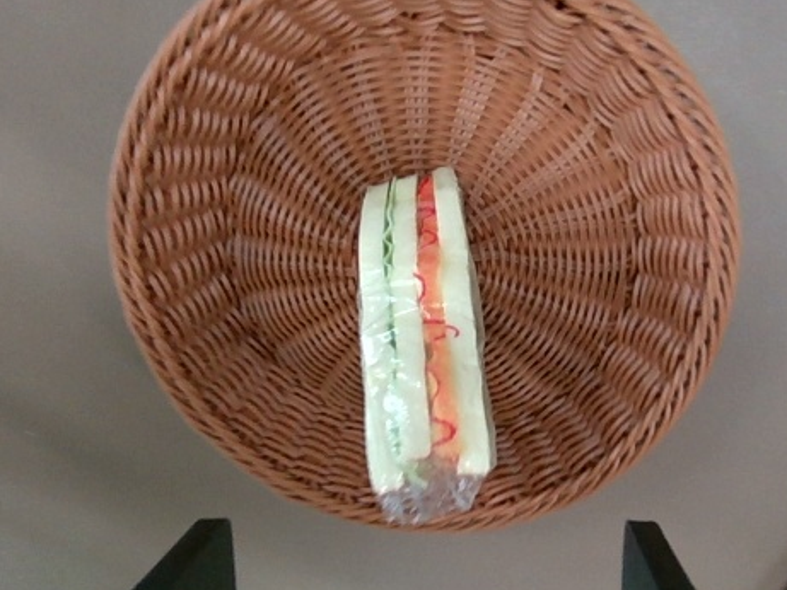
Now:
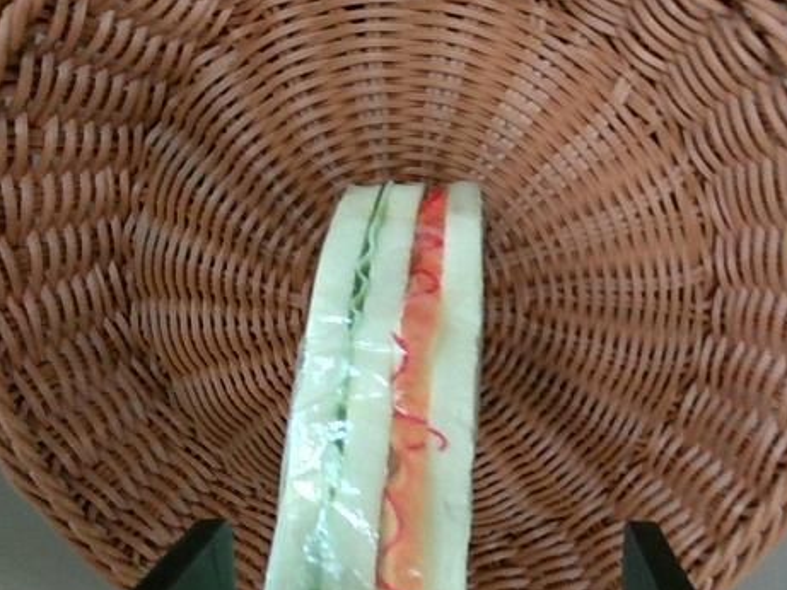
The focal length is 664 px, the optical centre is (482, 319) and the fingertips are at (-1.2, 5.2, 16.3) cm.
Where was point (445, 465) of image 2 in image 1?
[459, 344]
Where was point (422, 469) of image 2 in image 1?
[445, 348]
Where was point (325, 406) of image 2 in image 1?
[380, 323]
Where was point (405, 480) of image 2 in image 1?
[436, 356]
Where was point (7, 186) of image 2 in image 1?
[156, 234]
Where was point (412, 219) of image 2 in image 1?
[413, 199]
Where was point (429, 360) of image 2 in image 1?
[438, 284]
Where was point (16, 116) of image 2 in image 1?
[153, 188]
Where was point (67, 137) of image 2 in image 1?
[184, 195]
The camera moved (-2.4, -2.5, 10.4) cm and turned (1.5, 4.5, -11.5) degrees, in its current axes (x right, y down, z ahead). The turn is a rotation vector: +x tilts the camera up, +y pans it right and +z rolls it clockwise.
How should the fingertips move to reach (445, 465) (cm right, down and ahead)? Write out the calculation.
In image 1: (459, 344)
Lens distortion: small
With the camera's turn undone = (459, 344) rotated by (-1.5, -4.5, 11.5) degrees = (401, 351)
Disparity in y = 351 − 465 = -114 px
Pixels from centre = 351 − 319 = 32 px
Depth = (focal length × move down − pixels from centre × move ahead) ÷ disparity = (664 × (-2.5) − 32 × 10.4) ÷ (-114) = (-1660 − 332.8) ÷ (-114) = -1992.8 ÷ (-114) = 17.5 cm
Right of the camera = (x − centre x) × depth ÷ focal length = (445 − 482) × 17.5 ÷ 664 = -1.0 cm
Down from the camera = (y − centre y) × depth ÷ focal length = (465 − 319) × 17.5 ÷ 664 = 3.8 cm
Offset = (right, down, depth) − fingertips = (-1.0, 3.8, 17.5) − (-1.2, 5.2, 16.3) = (0.2, -1.4, 1.2) cm
Between the fingers? maybe
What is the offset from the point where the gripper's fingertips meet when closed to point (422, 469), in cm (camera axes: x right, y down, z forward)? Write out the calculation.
In image 1: (445, 348)
Lens distortion: small
With the camera's turn undone = (445, 348) rotated by (-1.5, -4.5, 11.5) degrees = (386, 352)
Disparity in y = 352 − 469 = -117 px
Pixels from centre = 352 − 319 = 33 px
Depth = (focal length × move down − pixels from centre × move ahead) ÷ disparity = (664 × (-2.5) − 33 × 10.4) ÷ (-117) = (-1660 − 343.2) ÷ (-117) = -2003.2 ÷ (-117) = 17.1 cm
Right of the camera = (x − centre x) × depth ÷ focal length = (422 − 482) × 17.1 ÷ 664 = -1.5 cm
Down from the camera = (y − centre y) × depth ÷ focal length = (469 − 319) × 17.1 ÷ 664 = 3.9 cm
Offset = (right, down, depth) − fingertips = (-1.5, 3.9, 17.1) − (-1.2, 5.2, 16.3) = (-0.3, -1.3, 0.8) cm
Between the fingers? maybe
